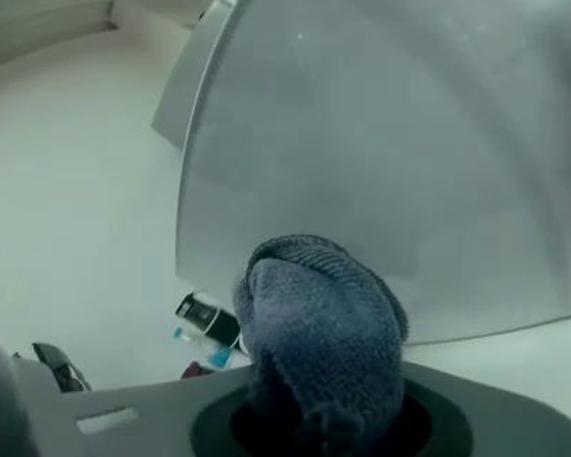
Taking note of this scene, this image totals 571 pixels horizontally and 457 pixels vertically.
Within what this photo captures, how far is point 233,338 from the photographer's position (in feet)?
1.842

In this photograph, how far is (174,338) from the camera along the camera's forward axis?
22.18 inches

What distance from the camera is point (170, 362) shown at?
1.723ft

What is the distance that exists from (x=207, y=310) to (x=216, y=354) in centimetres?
12.5

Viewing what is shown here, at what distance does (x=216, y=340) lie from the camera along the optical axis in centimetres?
56.2

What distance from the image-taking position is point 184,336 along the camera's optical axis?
0.555 metres

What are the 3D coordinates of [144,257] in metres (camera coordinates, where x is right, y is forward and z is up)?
(-0.449, 0.643, -0.081)

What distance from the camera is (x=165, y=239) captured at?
0.701 metres

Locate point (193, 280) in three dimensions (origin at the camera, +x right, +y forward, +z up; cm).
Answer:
(-12.4, 27.9, -6.6)

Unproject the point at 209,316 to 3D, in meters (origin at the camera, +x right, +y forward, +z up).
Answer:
(-0.222, 0.572, -0.240)

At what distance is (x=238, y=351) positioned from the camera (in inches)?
22.48

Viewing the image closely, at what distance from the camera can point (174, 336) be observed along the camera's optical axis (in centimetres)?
53.7

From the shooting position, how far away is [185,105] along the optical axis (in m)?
0.670
